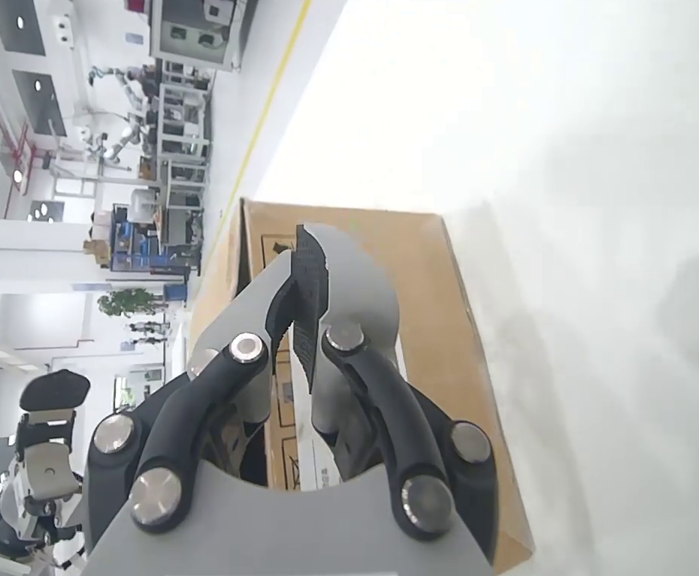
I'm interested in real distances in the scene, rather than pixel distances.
> How much distance lies between the point at (x=240, y=122) and the point at (x=182, y=73), point to point?
2.45 meters
> What's the range from the camera to the point at (x=6, y=1)?
3.93 meters
> Camera distance of the point at (x=646, y=143)?
0.17 meters
> For this image, determine the depth of the point at (x=182, y=73).
4.58 meters
> How far away does the point at (x=110, y=24) sit from the point where this was shot?
4.48 meters
> Judging by depth only, is the point at (x=240, y=122) nearer to the viewer than the point at (x=602, y=357)?
no
> how far apart the point at (x=488, y=399) and the point at (x=646, y=143)
0.17 meters
